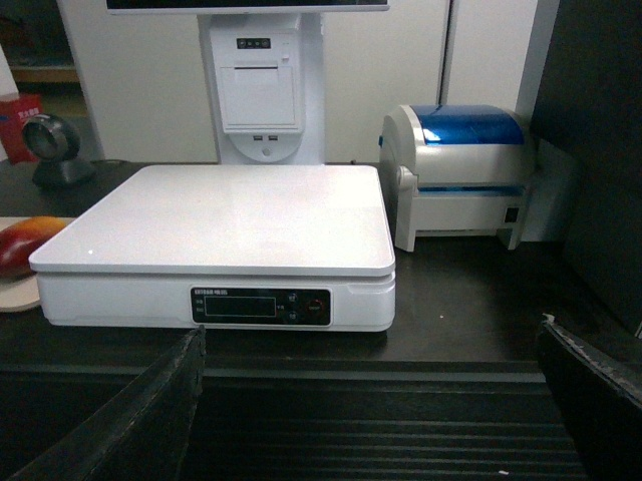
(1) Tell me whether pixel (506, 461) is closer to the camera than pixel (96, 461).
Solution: No
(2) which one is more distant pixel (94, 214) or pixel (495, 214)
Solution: Pixel (495, 214)
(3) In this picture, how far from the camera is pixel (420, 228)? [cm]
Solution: 54.4 centimeters
